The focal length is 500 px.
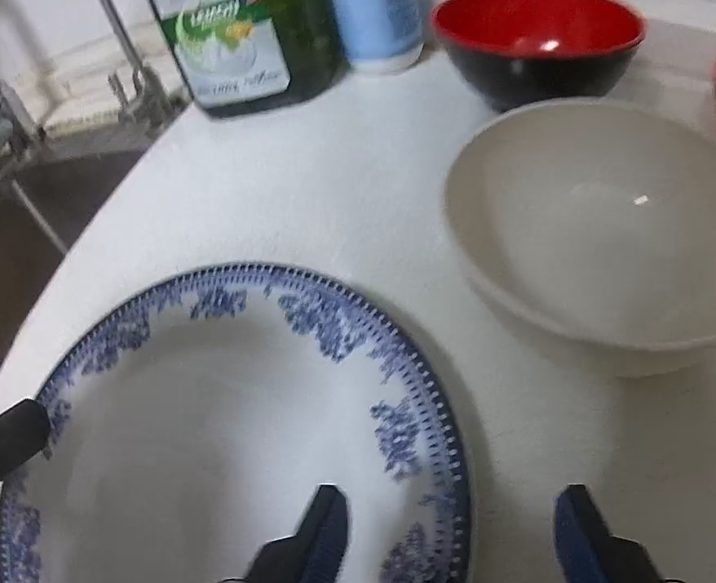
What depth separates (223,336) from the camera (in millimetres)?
214

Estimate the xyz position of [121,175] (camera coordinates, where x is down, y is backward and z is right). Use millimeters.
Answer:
(-119, -452, -238)

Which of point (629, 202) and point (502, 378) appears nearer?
point (502, 378)

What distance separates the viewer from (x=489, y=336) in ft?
0.630

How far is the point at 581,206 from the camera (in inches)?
8.23

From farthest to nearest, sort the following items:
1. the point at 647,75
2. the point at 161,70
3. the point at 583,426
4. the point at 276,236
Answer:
the point at 161,70 → the point at 647,75 → the point at 276,236 → the point at 583,426

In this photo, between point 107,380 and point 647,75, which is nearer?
point 107,380

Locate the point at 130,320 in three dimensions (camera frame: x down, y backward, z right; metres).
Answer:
(0.011, -0.229, -0.113)

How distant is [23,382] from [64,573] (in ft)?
0.427

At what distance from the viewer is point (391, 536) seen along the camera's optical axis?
14.5 centimetres

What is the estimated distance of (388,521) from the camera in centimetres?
14.9

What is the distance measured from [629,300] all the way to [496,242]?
0.062 meters

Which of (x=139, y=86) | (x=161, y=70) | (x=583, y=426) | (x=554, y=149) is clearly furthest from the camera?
(x=161, y=70)

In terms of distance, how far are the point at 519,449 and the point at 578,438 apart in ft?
0.072

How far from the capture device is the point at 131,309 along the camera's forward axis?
0.231 metres

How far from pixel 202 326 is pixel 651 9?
0.349m

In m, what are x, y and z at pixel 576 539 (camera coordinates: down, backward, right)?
(0.050, -0.085, 0.043)

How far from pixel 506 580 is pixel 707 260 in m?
0.149

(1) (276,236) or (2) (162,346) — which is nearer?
(2) (162,346)

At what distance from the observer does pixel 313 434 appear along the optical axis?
184mm

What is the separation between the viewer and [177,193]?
0.315 meters

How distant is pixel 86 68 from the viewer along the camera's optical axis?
0.508m

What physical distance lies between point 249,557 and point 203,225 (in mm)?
188
